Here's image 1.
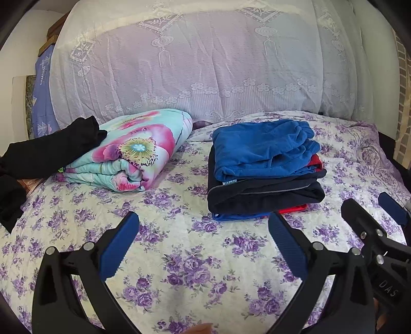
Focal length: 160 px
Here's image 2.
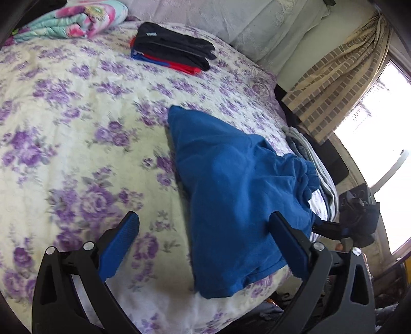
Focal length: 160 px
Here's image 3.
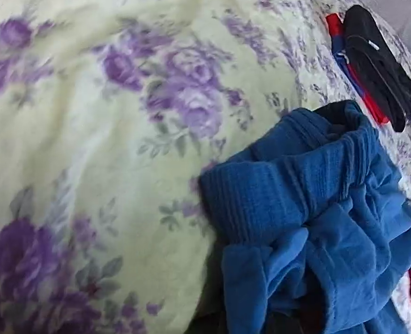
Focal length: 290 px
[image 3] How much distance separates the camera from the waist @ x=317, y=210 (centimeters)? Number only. 11.4
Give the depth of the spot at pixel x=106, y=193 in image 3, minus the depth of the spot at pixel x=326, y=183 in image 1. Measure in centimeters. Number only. -26.5
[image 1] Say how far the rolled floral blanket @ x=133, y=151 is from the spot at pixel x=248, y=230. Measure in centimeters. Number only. 27.4
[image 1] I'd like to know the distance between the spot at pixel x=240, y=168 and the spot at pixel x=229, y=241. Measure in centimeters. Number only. 12.0
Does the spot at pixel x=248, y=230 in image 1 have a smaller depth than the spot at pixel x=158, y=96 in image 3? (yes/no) no
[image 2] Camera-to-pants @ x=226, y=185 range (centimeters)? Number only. 11.3
